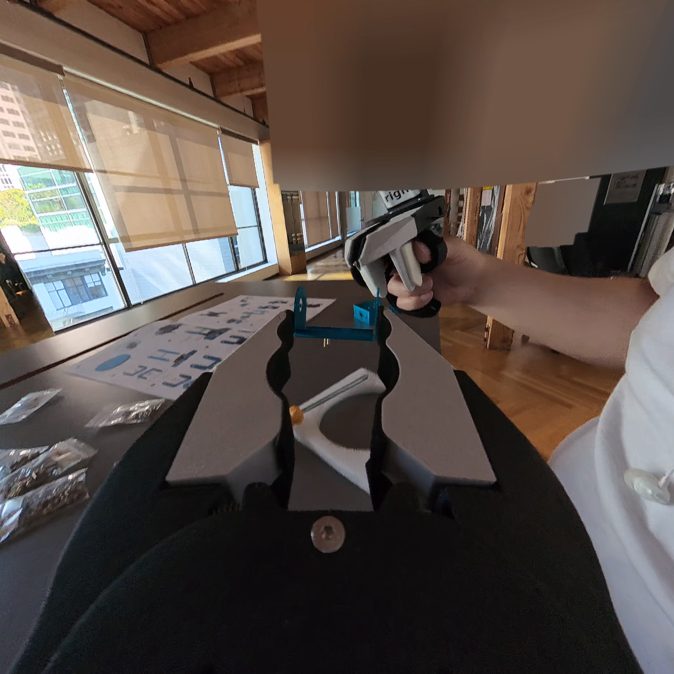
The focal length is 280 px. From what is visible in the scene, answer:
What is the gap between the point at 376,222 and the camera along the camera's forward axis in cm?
27.9

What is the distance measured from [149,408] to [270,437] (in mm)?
319

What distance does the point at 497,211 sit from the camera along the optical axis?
4979mm

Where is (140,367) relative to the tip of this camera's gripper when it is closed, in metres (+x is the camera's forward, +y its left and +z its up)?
(0.267, 0.291, -0.059)

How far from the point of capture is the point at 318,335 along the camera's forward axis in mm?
145

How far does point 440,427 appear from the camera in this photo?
74mm

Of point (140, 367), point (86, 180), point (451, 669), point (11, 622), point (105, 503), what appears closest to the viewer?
point (451, 669)

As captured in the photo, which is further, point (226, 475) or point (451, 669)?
point (226, 475)

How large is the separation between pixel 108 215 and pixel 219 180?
2.09 meters

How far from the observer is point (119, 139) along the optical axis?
3345 mm

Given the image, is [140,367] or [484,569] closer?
[484,569]

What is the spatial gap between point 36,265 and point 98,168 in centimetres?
124.9

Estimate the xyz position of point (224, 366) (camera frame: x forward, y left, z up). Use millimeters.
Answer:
(96, 38, -10)

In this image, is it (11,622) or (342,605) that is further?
(11,622)

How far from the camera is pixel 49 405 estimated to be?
0.35 metres

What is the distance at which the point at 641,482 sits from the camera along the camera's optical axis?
0.14m

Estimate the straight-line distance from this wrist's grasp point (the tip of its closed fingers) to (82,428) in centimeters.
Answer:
32.6

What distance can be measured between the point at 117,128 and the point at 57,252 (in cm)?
162.8

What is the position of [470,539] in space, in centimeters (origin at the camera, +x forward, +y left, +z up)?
(4.9, -2.3, -3.5)

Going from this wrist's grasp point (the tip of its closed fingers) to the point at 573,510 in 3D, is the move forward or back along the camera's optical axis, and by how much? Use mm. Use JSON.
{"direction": "back", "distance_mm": 96}

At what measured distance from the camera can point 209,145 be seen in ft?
15.23

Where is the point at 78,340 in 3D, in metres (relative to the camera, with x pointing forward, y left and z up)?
(0.556, 0.508, -0.007)

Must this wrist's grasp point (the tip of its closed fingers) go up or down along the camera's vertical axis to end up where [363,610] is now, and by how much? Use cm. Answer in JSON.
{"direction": "down", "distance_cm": 5.5}

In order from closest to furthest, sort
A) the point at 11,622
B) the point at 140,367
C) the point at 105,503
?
the point at 105,503
the point at 11,622
the point at 140,367

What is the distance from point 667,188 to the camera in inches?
138.78

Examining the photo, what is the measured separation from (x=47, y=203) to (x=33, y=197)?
0.375 feet

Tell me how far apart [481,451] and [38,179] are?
434.2 cm
